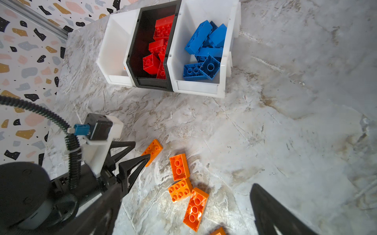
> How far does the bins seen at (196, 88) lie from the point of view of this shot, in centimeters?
28.1 cm
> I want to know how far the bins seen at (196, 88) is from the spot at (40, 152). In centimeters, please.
79.7 cm
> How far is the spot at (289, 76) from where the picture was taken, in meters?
0.250 m
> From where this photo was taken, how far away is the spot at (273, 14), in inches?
11.0 in
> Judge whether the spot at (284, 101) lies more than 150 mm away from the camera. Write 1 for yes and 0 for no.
1
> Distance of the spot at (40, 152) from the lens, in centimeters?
60.9 cm
